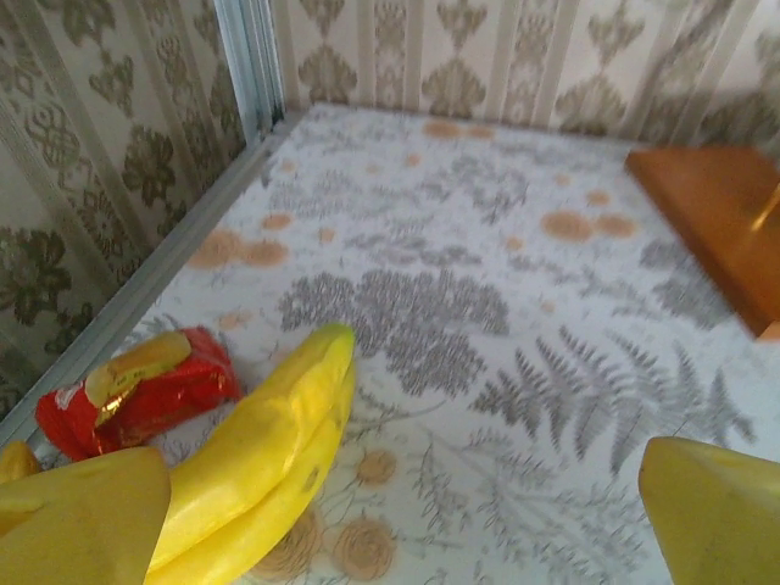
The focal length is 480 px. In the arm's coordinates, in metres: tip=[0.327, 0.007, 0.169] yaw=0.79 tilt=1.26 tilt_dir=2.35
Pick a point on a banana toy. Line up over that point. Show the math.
Banana toy: pixel (262, 452)
Going straight down, the gripper lands: below the picture
Error right in the picture ≈ -0.054 m
Error up in the picture ≈ 0.051 m
Picture right, in the arm's axes = (cos(yaw), sin(yaw)) = (cos(0.79), sin(0.79)) = (0.704, 0.710)
Picture up, in the arm's axes = (-sin(yaw), cos(yaw)) = (-0.710, 0.704)
Move = error right × picture right + error up × picture up = -0.054 × (0.704, 0.710) + 0.051 × (-0.710, 0.704) = (-0.074, -0.002) m
New position = tip + move = (0.327, 0.007) + (-0.074, -0.002) = (0.253, 0.005) m
Length of the move = √((-0.074)² + (-0.002)²) = 0.074 m
Lined up before the move (within 0.02 m)? 0.074 ≥ 0.02, so no
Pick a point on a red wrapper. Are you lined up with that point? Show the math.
Red wrapper: pixel (140, 384)
Going straight down, the gripper lands: below the picture
Error right in the picture ≈ -0.123 m
Error up in the picture ≈ 0.091 m
Picture right, in the arm's axes = (cos(yaw), sin(yaw)) = (cos(0.79), sin(0.79)) = (0.704, 0.710)
Picture up, in the arm's axes = (-sin(yaw), cos(yaw)) = (-0.710, 0.704)
Move = error right × picture right + error up × picture up = -0.123 × (0.704, 0.710) + 0.091 × (-0.710, 0.704) = (-0.151, -0.023) m
New position = tip + move = (0.327, 0.007) + (-0.151, -0.023) = (0.176, -0.016) m
Length of the move = √((-0.151)² + (-0.023)²) = 0.153 m
Lined up (within 0.02 m)? 0.153 ≥ 0.02, so no
